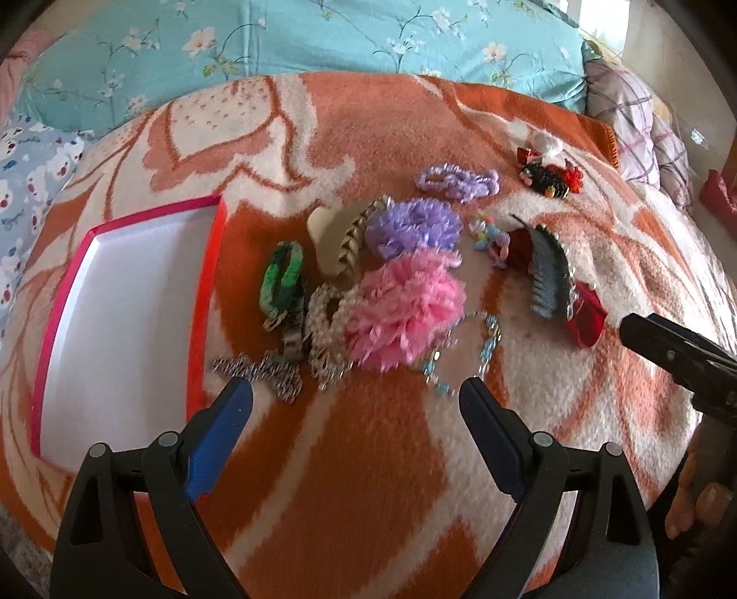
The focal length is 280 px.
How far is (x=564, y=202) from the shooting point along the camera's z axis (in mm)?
282

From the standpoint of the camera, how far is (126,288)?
22.8 cm

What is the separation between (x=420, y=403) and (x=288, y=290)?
0.138 m

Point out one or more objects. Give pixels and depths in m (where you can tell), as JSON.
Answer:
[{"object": "green band", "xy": [281, 277]}, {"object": "pink flower", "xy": [406, 314], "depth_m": 0.160}, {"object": "empty red-rimmed white box", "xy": [120, 314], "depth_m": 0.213}, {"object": "pearl string", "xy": [325, 323]}, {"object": "blue bead bracelet", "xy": [465, 355]}, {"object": "silver chain", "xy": [263, 373]}]

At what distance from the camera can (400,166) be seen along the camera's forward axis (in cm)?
32.3

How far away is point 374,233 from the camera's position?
0.756 feet

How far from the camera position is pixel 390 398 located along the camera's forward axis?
17.5 cm

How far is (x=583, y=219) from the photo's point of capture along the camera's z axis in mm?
266

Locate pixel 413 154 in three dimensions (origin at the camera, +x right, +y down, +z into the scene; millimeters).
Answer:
(77, -191, 328)

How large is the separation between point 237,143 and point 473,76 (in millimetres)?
494

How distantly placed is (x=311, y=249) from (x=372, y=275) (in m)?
0.098

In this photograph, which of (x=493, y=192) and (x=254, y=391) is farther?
(x=493, y=192)

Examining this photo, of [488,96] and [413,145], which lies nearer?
[413,145]

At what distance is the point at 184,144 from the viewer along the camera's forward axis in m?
0.345

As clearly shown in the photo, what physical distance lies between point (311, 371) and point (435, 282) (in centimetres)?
11.2

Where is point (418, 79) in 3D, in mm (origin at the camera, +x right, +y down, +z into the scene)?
(120, -412, 398)

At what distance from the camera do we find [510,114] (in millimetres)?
415

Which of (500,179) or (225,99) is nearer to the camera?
(500,179)
